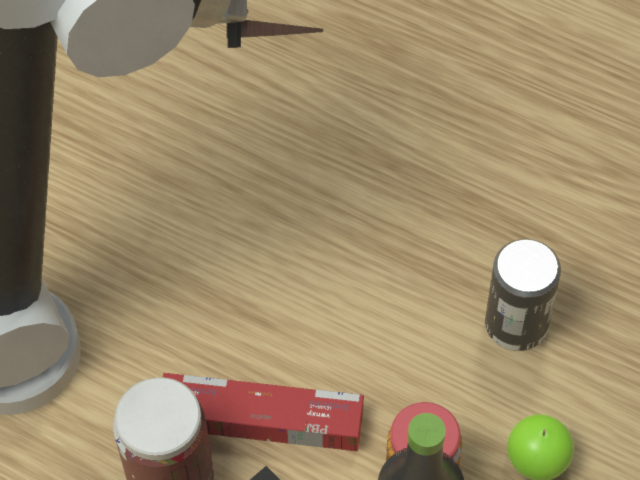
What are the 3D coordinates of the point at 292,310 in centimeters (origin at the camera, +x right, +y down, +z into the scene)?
(-2.9, 7.4, 175.9)

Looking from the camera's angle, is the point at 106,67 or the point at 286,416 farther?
the point at 286,416

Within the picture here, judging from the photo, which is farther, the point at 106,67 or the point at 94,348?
the point at 94,348

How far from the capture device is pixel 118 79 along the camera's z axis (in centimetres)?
191.7

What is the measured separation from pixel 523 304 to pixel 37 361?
18.87 inches

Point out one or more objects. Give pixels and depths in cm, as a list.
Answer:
- jar (162, 432): 152.8 cm
- can (522, 294): 162.9 cm

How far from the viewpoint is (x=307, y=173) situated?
6.062ft

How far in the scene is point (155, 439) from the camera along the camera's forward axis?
60.01 inches

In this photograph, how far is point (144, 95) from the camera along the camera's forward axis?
1.91m

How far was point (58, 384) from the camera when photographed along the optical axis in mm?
1692

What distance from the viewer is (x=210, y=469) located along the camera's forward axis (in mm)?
1623

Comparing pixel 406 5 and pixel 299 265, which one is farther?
pixel 406 5

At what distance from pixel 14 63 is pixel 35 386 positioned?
1.540ft

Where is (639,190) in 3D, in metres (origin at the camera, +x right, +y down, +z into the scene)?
(0.348, -0.054, 1.831)

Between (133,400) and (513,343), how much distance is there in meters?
0.41

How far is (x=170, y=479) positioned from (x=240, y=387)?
0.491ft

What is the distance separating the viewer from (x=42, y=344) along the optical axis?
5.341 ft

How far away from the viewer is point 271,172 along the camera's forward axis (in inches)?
72.80
